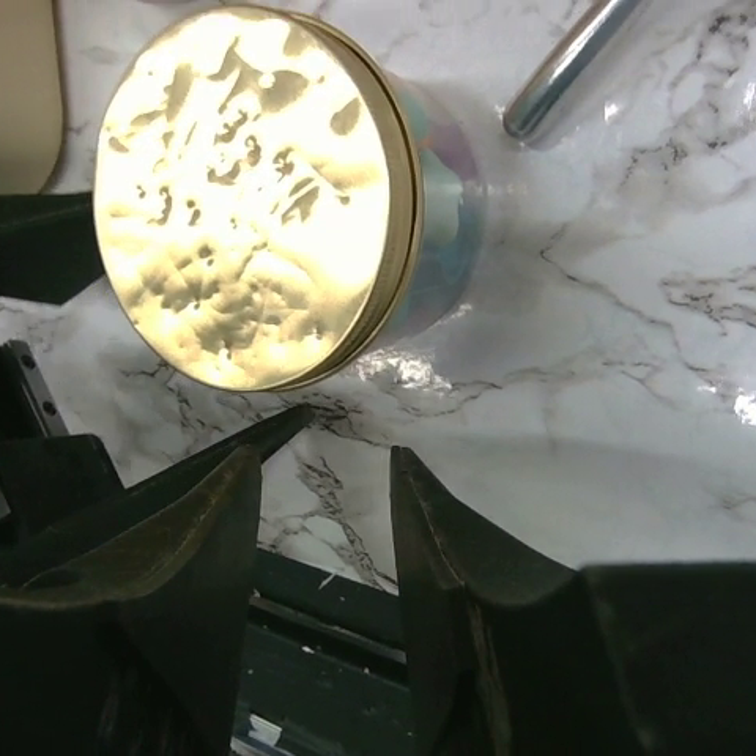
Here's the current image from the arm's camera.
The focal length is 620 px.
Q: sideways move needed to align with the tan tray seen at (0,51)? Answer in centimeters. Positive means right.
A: -11.2
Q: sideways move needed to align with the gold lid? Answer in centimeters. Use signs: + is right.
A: -1.3
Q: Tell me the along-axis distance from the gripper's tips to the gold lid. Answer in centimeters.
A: 3.4
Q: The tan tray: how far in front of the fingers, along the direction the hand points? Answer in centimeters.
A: 14.1
